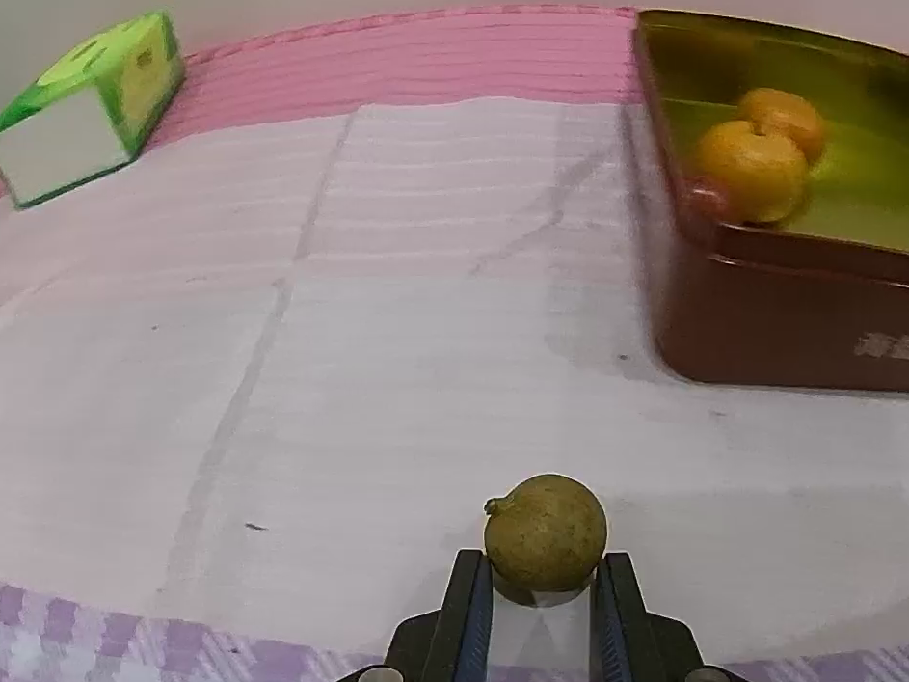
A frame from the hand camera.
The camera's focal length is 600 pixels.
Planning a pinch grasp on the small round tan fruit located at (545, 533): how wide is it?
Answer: The small round tan fruit located at (545, 533): about 2.5 centimetres.
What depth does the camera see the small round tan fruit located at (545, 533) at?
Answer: I'd say 11.5 centimetres.
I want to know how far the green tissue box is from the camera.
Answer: Around 22.6 centimetres.
